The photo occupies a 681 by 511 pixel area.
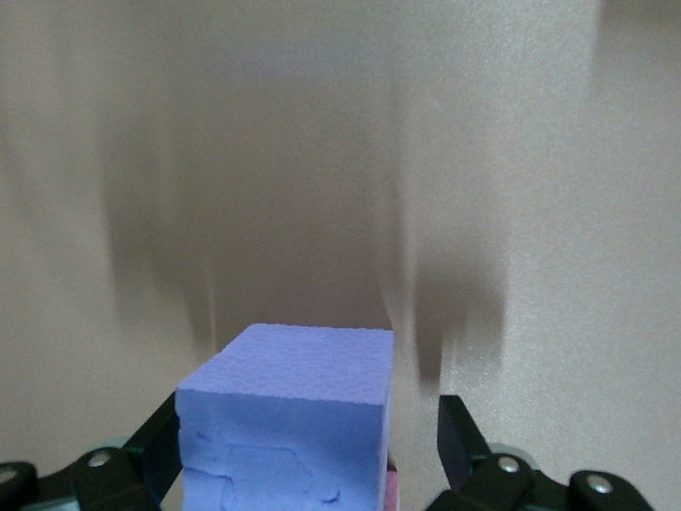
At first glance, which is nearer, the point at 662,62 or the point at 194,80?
the point at 662,62

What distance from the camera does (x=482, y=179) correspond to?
14.7 centimetres

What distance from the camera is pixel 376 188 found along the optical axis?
153mm

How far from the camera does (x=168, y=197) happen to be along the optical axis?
0.166 metres

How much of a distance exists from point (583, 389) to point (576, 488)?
0.221 ft

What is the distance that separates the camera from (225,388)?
11.5cm

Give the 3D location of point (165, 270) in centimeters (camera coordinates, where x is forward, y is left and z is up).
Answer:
(17.2, 7.4, -0.5)

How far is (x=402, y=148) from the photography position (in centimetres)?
15.0

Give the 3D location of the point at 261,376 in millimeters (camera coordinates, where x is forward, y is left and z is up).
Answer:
(122, 24, -34)

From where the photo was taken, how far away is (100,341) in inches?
7.17

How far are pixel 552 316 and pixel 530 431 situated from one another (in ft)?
0.154

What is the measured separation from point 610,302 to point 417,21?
120mm

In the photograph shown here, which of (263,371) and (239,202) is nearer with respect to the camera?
(263,371)

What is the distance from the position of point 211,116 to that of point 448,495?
0.481 feet

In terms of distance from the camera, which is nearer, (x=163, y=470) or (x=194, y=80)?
(x=163, y=470)

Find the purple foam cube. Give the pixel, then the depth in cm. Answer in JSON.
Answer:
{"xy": [285, 422], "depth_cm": 11.1}

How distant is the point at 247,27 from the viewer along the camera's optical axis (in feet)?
0.494

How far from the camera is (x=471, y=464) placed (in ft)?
0.369
